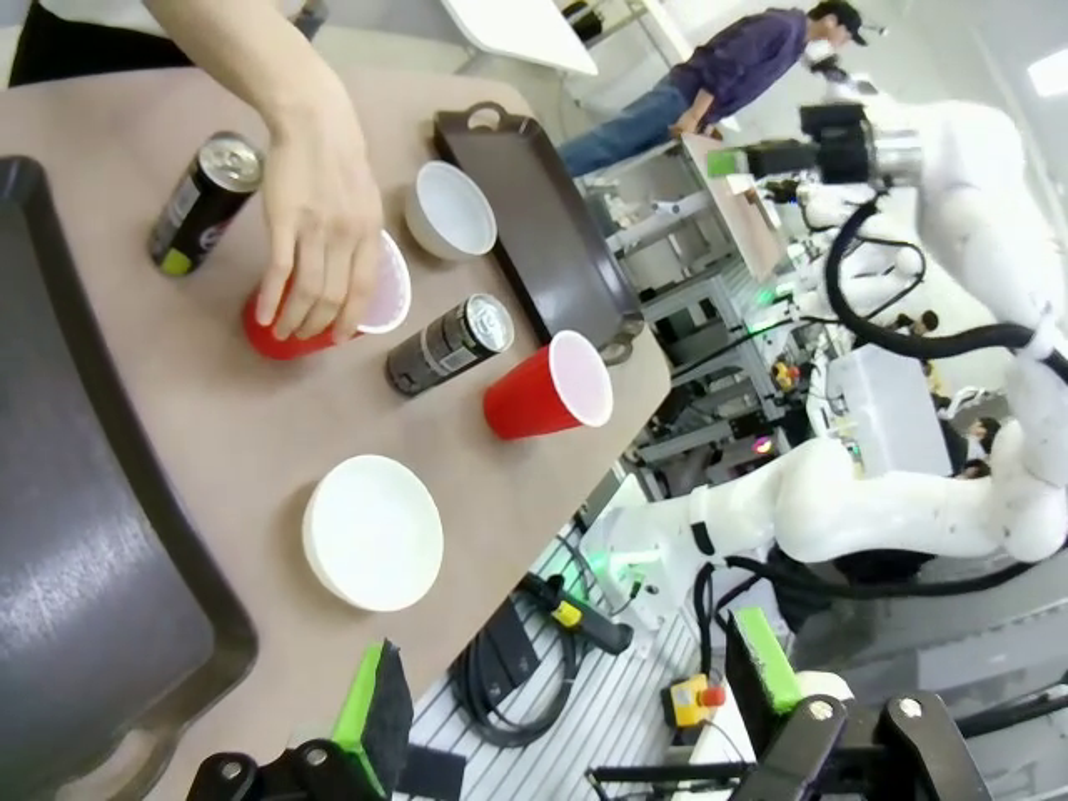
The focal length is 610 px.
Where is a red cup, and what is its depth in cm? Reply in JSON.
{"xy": [558, 391], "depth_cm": 54.1}
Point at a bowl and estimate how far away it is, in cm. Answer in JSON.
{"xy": [464, 216], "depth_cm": 65.9}
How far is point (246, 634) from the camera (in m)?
0.335
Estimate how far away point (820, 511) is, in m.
0.697
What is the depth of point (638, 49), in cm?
294.3
